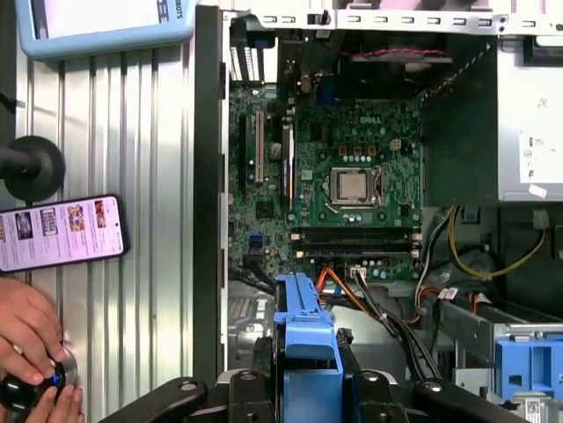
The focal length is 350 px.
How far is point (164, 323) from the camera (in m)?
0.44
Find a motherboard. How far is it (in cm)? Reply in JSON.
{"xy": [325, 178], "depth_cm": 43.3}
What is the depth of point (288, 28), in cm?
28.2
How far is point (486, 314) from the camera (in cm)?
36.3
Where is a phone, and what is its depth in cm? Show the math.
Location: (75, 231)
Edge pixels: (56, 203), (65, 263)
Size in the image = sqrt((65 - 56)**2 + (263 - 203)**2) = 61 px
Actual size ~ 7.6 cm
Depth = focal length * actual size / size in the image = 350 * 7.6 / 61 = 43.6 cm
